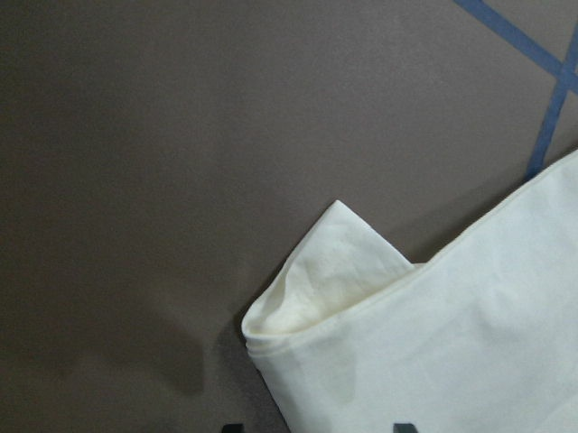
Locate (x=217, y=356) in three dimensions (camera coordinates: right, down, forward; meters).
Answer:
(-0.031, 0.058, 0.178)

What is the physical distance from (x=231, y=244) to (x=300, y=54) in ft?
0.287

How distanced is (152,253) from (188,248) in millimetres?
14

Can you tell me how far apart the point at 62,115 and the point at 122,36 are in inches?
1.48

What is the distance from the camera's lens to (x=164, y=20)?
16.5 centimetres

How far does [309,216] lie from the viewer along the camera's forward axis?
188 millimetres

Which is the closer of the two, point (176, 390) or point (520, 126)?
point (176, 390)

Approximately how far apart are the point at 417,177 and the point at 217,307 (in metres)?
0.112

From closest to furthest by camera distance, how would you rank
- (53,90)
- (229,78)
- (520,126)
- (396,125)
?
1. (53,90)
2. (229,78)
3. (396,125)
4. (520,126)

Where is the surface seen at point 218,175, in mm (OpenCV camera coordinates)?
(-30, -18, 175)

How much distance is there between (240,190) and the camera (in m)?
0.178

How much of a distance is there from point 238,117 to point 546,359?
0.697 ft

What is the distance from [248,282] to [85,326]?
0.215ft

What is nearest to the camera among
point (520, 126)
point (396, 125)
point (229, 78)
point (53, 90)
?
point (53, 90)

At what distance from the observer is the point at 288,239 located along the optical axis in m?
0.186

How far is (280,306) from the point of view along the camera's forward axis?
0.184 meters

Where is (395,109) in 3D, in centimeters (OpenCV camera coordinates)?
(5.0, -5.2, 19.9)

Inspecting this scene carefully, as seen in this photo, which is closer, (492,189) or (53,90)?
(53,90)

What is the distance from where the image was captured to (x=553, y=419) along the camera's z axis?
238mm

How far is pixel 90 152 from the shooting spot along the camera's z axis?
15.9 cm

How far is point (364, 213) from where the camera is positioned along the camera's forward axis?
196mm

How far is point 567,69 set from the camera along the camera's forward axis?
0.233 m

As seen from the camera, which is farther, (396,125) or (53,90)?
(396,125)
